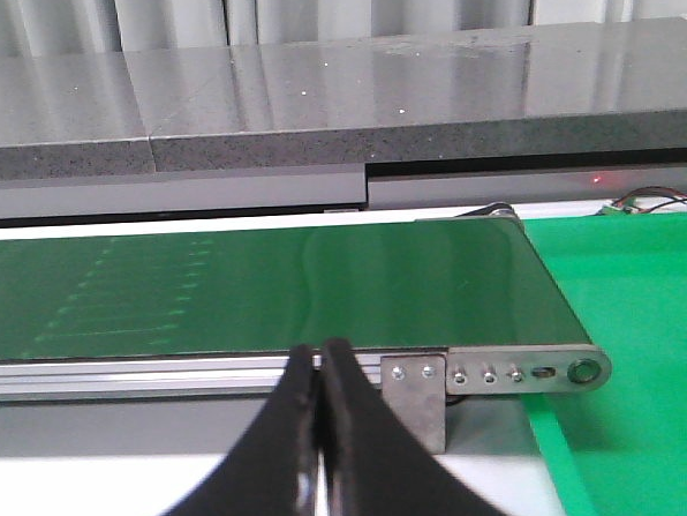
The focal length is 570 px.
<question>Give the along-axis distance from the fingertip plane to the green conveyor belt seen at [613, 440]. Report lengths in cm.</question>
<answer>About 15.7 centimeters.</answer>
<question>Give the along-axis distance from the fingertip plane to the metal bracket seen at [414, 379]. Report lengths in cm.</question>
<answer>About 15.2 centimeters.</answer>
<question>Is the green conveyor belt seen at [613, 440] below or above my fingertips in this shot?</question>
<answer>In the shot, the green conveyor belt seen at [613, 440] is below the fingertips.</answer>
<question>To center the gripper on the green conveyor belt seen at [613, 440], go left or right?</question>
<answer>I'd say right.</answer>
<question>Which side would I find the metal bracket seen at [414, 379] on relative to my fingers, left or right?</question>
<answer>The metal bracket seen at [414, 379]? right.</answer>
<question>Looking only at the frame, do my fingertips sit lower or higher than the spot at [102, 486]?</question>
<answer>In the frame, the fingertips appear higher than the spot at [102, 486].</answer>
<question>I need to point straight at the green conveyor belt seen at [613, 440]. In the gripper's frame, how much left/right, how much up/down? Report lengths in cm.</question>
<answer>It's 16.0 centimeters right and 14.7 centimeters down in the gripper's frame.</answer>
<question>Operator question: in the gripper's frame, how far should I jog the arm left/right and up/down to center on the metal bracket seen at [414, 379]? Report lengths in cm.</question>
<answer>The sideways and vertical offset from the gripper's axis to the metal bracket seen at [414, 379] is 4.8 centimeters right and 10.5 centimeters down.</answer>
